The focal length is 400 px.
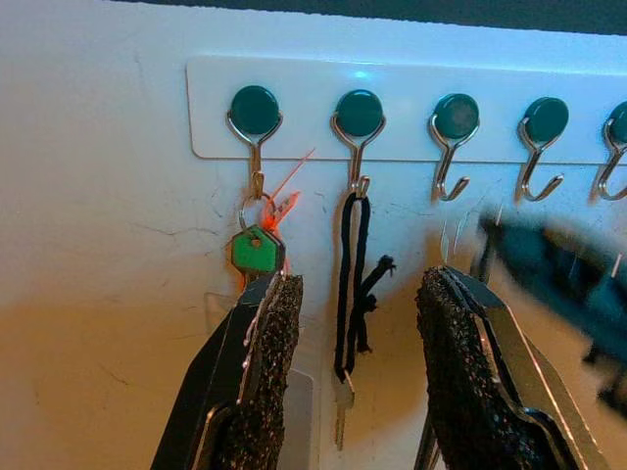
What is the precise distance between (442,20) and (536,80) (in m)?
0.038

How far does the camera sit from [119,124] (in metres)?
0.117

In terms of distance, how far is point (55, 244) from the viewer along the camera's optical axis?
0.128 meters

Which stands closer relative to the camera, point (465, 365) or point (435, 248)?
point (465, 365)

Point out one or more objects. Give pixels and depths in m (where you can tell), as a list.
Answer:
- black lanyard (352, 284): 0.146 m
- faint silvery key ring (244, 211)
- green key (255, 253): 0.126 m

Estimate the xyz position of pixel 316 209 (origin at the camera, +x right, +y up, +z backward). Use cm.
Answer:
(0.0, 0.9, -13.7)

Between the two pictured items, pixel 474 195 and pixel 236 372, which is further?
pixel 474 195

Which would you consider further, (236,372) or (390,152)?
(390,152)

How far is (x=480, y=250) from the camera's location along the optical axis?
0.143m

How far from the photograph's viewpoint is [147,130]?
0.120m

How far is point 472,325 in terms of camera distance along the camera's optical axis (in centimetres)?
8.0

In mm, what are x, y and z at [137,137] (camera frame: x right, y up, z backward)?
(-54, 29, -120)

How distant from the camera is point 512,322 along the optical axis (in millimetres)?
79

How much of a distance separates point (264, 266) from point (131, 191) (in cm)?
4.8

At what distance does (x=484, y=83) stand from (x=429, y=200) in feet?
0.135

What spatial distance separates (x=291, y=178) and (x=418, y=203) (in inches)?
1.79

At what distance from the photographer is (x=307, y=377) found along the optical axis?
0.512ft

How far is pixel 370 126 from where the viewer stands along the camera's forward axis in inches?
4.95
